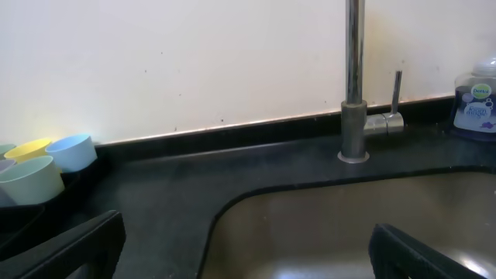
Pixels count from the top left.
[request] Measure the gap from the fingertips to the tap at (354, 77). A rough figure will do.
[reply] around 32 cm
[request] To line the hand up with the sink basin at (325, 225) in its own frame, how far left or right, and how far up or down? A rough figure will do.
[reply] 12 cm to the right; 22 cm down
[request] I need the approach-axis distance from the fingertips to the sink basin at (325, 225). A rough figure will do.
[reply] around 21 cm
